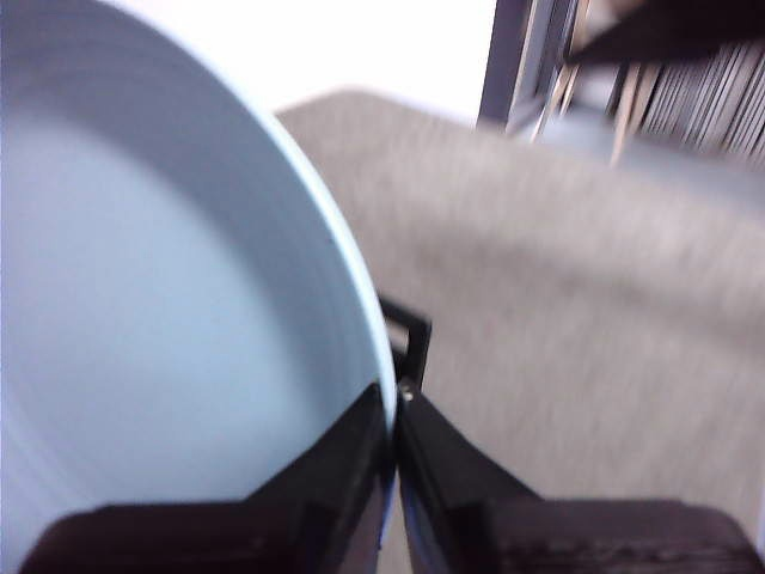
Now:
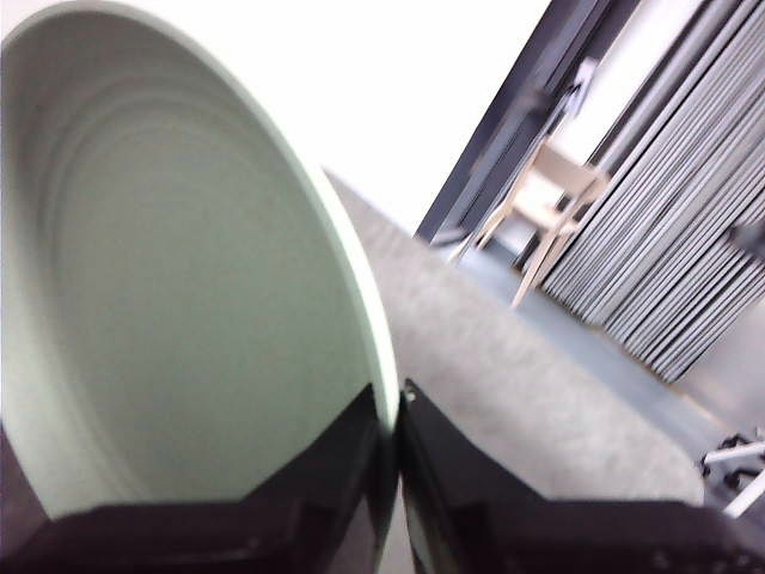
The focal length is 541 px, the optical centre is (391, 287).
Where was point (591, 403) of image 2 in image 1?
[663, 206]
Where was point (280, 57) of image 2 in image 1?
[280, 5]
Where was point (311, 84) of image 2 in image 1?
[317, 17]
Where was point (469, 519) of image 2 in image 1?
on the gripper
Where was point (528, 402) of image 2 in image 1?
[592, 222]
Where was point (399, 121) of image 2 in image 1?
[415, 16]
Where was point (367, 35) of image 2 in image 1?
out of view
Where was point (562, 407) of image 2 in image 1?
[630, 217]
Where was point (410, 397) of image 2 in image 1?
on the gripper
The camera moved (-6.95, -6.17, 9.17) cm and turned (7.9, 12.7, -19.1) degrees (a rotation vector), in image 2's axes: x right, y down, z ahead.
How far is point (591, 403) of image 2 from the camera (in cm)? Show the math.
In image 1: (663, 206)
Lens distortion: small
Without the rotation = (663, 206) rotated by (-7.9, -12.7, 19.1) degrees = (526, 350)
Disparity in x = 526 − 591 = -65 px
Pixels from centre = 526 − 391 = 135 px
Depth = (focal length × move right − pixels from centre × move ahead) ÷ disparity = (541 × (-6.95) − 135 × 9.17) ÷ (-65) = (-3759.95 − 1237.95) ÷ (-65) = -4997.9 ÷ (-65) = 76.9 cm
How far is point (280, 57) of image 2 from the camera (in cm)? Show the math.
In image 1: (280, 5)
Lens distortion: small
Without the rotation = (280, 5) rotated by (-7.9, -12.7, 19.1) degrees = (249, 42)
Disparity in x = 249 − 280 = -31 px
Pixels from centre = 249 − 391 = -142 px
Depth = (focal length × move right − pixels from centre × move ahead) ÷ disparity = (541 × (-6.95) − (-142) × 9.17) ÷ (-31) = (-3759.95 − (-1302.14)) ÷ (-31) = -2457.81 ÷ (-31) = 79.3 cm
